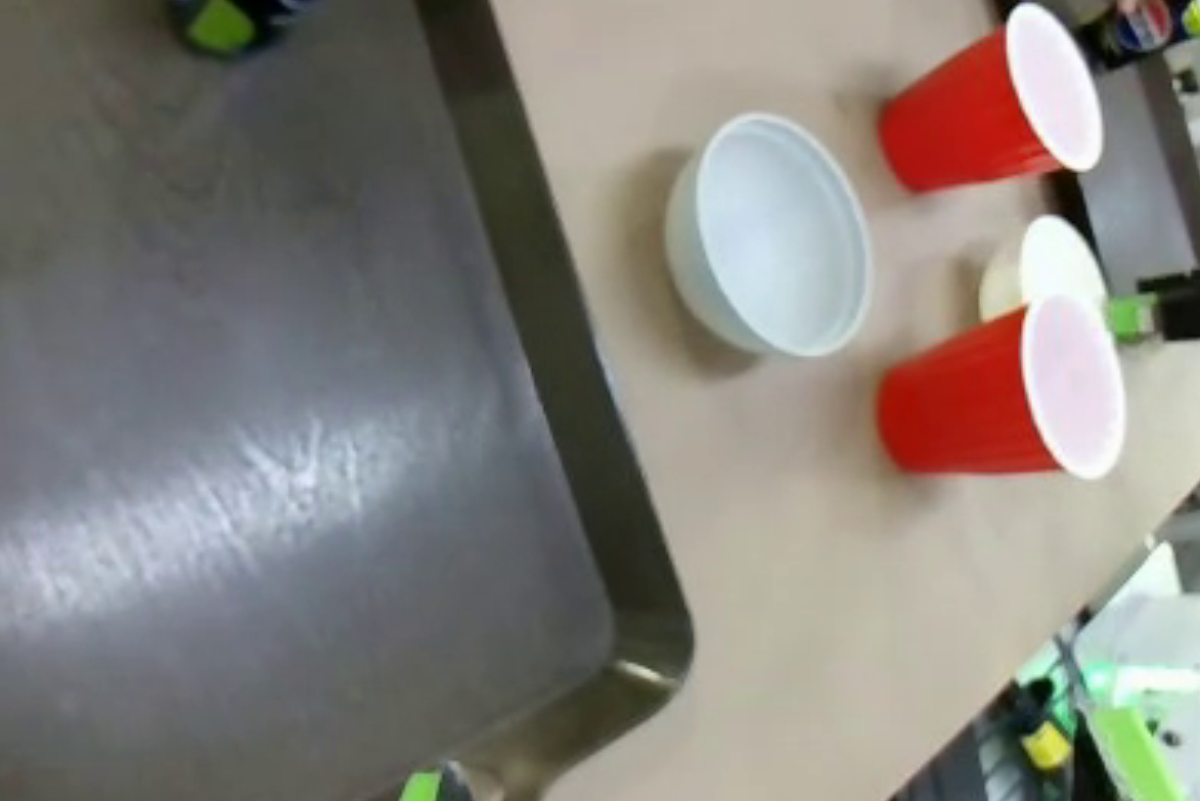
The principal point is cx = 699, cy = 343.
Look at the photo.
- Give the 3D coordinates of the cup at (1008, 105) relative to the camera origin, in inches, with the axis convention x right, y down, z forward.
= [6.4, -5.0, 22.3]
